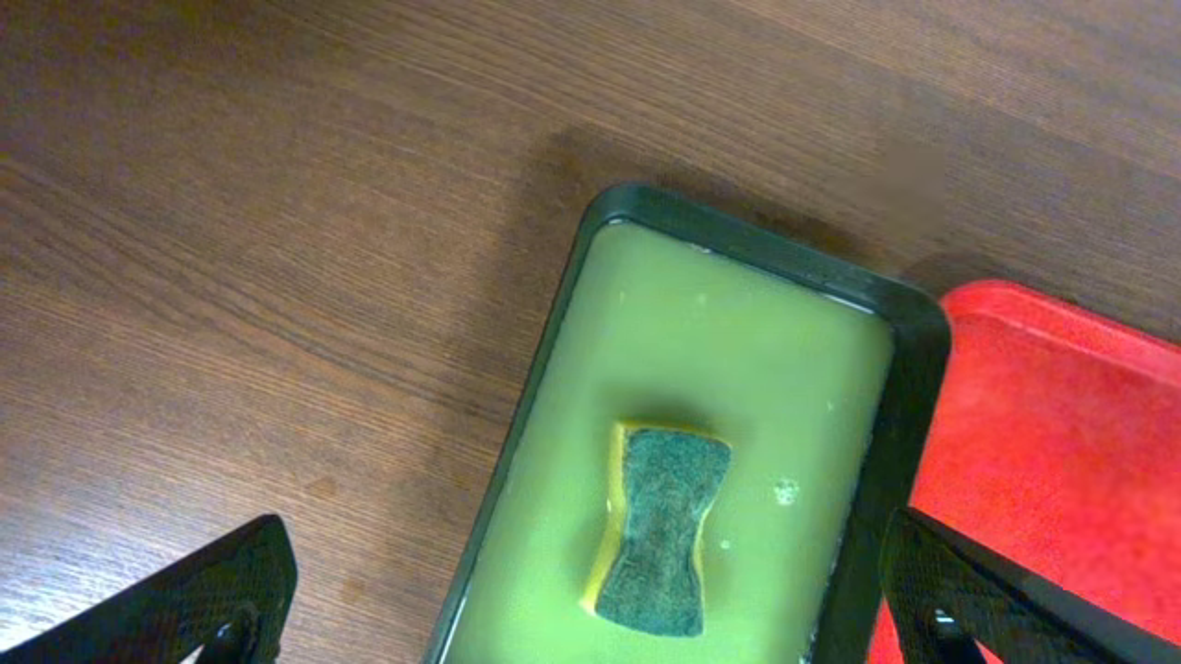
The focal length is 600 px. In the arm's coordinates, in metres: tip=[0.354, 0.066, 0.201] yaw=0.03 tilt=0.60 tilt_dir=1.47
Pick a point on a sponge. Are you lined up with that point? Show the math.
Sponge: at (670, 462)
Where the gripper would land, going straight down: (552, 458)
Offset right in the image: about 0.054 m
Offset up in the image: about 0.000 m
Image right, in the arm's axes = (cos(yaw), sin(yaw)) = (cos(0.03), sin(0.03)) = (1.000, 0.030)
Image up, in the arm's axes = (-sin(yaw), cos(yaw)) = (-0.030, 1.000)
Move = offset right * image right + offset up * image up = 0.054 * (1.000, 0.030) + 0.000 * (-0.030, 1.000) = (0.054, 0.002) m
New position = tip + move = (0.354, 0.066) + (0.054, 0.002) = (0.408, 0.068) m
Distance to move = sqrt(0.054^2 + 0.002^2) = 0.054 m
Lined up (within 0.02 m)? 0.054 >= 0.02, so no
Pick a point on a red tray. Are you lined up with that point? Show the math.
Red tray: at (1052, 458)
Where the gripper would land, going straight down: (552, 458)
Offset right in the image: about 0.277 m
Offset up in the image: about 0.001 m
Image right, in the arm's axes = (cos(yaw), sin(yaw)) = (cos(0.03), sin(0.03)) = (1.000, 0.030)
Image up, in the arm's axes = (-sin(yaw), cos(yaw)) = (-0.030, 1.000)
Move = offset right * image right + offset up * image up = 0.277 * (1.000, 0.030) + 0.001 * (-0.030, 1.000) = (0.277, 0.009) m
New position = tip + move = (0.354, 0.066) + (0.277, 0.009) = (0.631, 0.075) m
Distance to move = sqrt(0.277^2 + 0.009^2) = 0.277 m
Lined up (within 0.02 m)? 0.277 >= 0.02, so no
